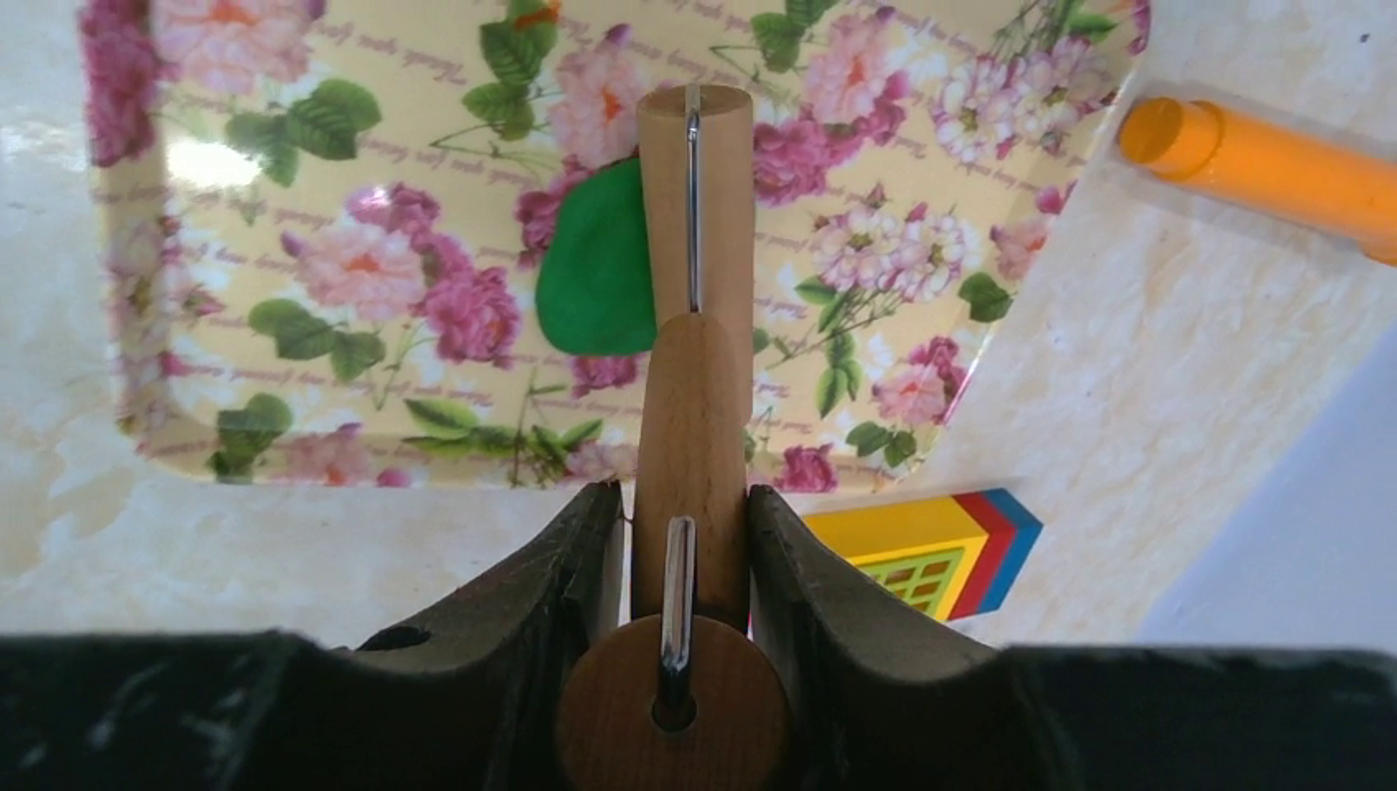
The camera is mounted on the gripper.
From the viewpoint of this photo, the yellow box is 13.4 in away.
